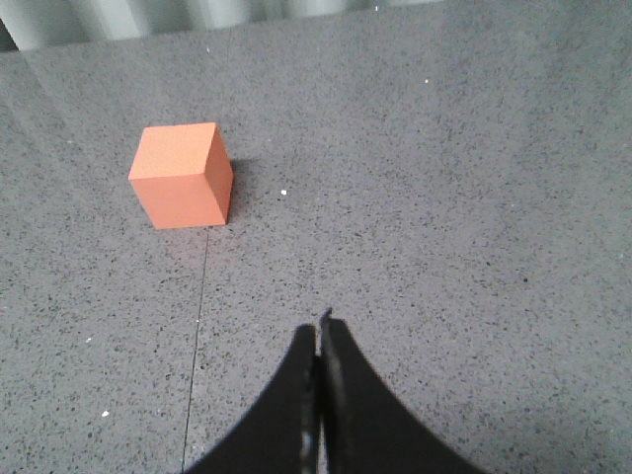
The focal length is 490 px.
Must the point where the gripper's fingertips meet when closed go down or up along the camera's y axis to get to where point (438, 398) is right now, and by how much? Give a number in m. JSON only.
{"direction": "down", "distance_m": 0.076}

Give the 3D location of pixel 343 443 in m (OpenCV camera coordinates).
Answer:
(0.004, 0.032, 0.071)

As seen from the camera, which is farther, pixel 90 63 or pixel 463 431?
pixel 90 63

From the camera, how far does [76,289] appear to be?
382 millimetres

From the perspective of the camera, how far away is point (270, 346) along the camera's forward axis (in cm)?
33.7

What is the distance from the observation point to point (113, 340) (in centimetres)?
35.1

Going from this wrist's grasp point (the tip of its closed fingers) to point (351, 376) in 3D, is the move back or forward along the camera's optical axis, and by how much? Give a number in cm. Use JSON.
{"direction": "back", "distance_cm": 3.0}

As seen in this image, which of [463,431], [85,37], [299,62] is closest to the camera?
[463,431]

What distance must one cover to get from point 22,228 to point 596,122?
0.52 m

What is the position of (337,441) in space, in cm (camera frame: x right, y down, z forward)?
(0.4, 3.5, 7.9)

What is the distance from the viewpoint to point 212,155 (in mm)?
388

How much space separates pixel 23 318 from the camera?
0.37 m

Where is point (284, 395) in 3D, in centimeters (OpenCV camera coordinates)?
(-0.5, 2.8, 8.1)

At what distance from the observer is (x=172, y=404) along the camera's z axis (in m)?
0.32

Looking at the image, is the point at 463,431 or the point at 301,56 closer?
the point at 463,431

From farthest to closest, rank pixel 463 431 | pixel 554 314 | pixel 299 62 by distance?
pixel 299 62, pixel 554 314, pixel 463 431

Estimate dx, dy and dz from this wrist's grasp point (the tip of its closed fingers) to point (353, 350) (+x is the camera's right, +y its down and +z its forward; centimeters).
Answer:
(0.5, -0.7, -1.9)

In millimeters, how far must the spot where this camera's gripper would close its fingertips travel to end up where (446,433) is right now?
212

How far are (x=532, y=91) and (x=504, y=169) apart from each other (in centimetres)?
11.6

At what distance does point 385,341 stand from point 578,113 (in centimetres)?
29.6

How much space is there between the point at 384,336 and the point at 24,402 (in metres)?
0.25

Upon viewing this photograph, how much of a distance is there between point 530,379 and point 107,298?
0.30 meters

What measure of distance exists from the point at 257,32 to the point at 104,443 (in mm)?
484

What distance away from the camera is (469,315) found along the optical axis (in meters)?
0.34

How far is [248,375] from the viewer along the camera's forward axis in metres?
0.33

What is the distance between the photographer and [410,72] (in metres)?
0.52

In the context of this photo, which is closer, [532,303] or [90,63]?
[532,303]
